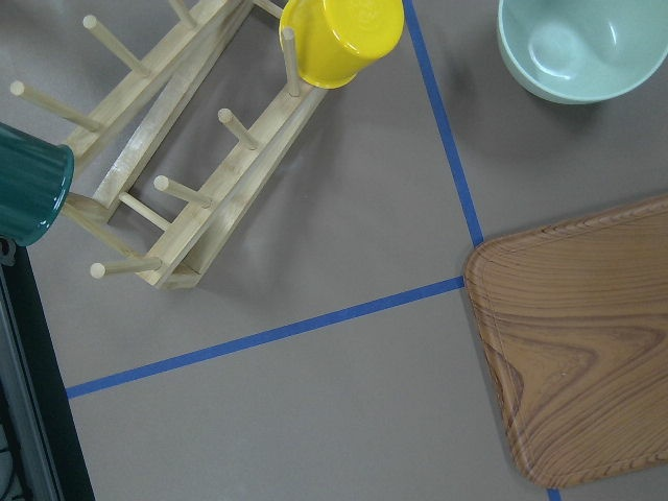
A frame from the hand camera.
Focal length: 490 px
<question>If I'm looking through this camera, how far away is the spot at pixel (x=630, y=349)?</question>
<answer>40.2 centimetres</answer>
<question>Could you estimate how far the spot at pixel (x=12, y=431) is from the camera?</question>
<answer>120.4 centimetres</answer>
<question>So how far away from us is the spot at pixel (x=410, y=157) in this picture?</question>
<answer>43.0 centimetres</answer>
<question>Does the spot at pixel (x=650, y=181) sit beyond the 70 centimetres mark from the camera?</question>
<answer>no</answer>
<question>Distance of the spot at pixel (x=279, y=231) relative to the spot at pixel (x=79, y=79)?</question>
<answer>23.6 centimetres</answer>
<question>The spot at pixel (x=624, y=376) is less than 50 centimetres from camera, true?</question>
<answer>yes</answer>
